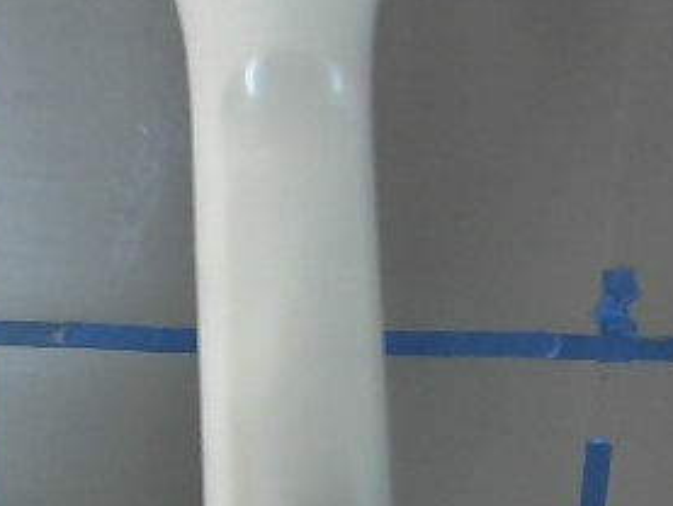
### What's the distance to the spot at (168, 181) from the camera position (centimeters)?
40.6 cm, roughly.

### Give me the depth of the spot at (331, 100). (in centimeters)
Around 14.3 cm.

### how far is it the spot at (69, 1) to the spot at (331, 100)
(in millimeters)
approx 270 mm

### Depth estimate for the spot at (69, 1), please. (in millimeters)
I'd say 387 mm.

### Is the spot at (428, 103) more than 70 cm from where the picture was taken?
no

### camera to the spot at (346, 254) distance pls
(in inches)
5.6 in from the camera.

